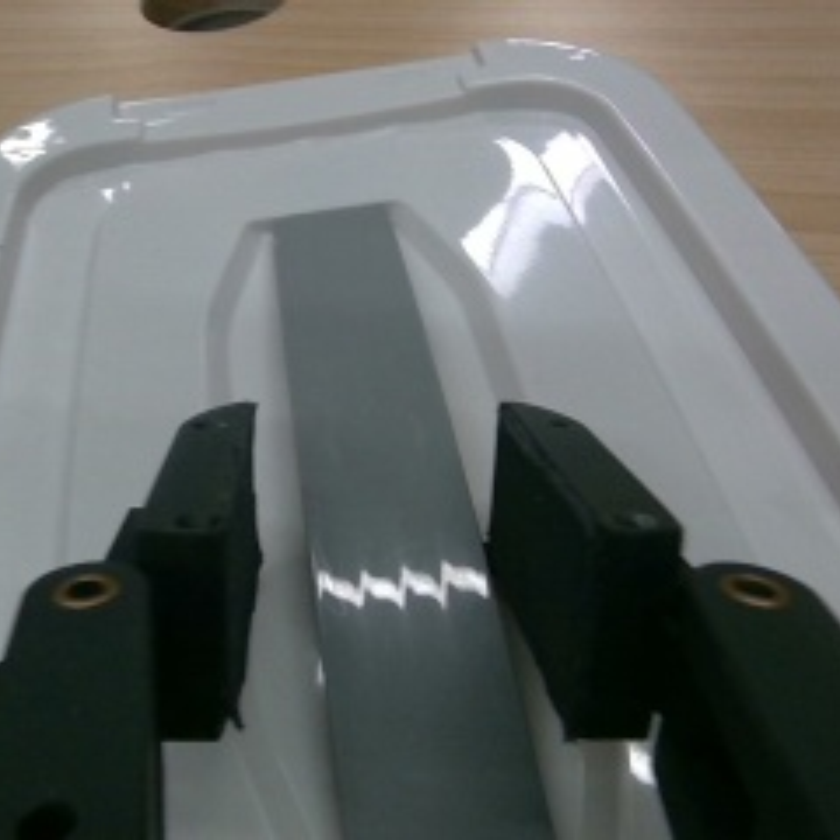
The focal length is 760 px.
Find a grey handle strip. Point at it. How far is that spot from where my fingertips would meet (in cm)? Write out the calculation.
Where the fingertips would meet: at (373, 464), depth ≈ 11.2 cm
Grey handle strip: at (435, 761), depth ≈ 8.2 cm
Ahead = object depth - fingertip depth = 8.2 - 11.2 = -3.0 cm
Right of the fingertips ≈ 0.4 cm
Down from the fingertips ≈ 3.0 cm
Straight-line distance = √(ahead² + right² + down²) = √((-3.0)² + 0.4² + 3.0²) = 4.3 cm
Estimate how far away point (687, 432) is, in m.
0.13
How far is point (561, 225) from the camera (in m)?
0.17
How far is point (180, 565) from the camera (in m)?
0.07
